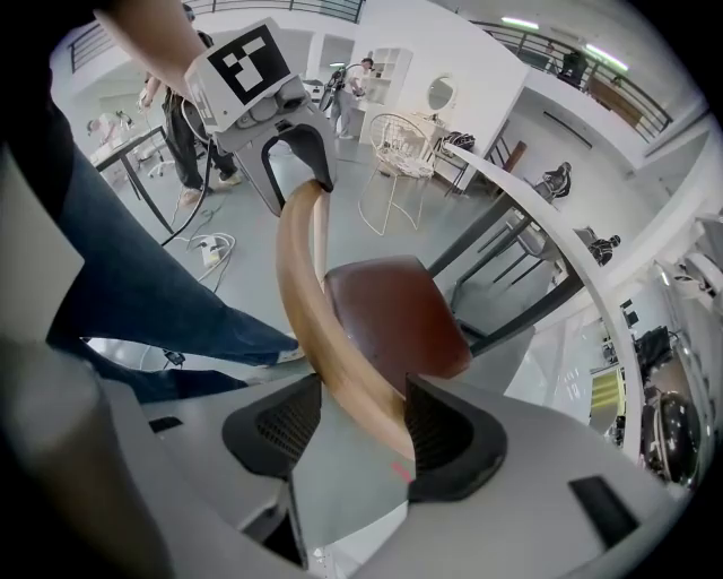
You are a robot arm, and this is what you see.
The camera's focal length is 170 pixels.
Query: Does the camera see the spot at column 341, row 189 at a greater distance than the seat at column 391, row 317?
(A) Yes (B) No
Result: A
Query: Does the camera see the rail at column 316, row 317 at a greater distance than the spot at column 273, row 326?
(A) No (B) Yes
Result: A
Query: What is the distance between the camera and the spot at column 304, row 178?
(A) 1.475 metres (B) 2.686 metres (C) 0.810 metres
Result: A
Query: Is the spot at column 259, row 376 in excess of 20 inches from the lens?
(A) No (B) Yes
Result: B
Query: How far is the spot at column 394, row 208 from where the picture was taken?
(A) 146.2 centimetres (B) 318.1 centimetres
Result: A
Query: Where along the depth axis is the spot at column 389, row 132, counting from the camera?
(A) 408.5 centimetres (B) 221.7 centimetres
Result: B
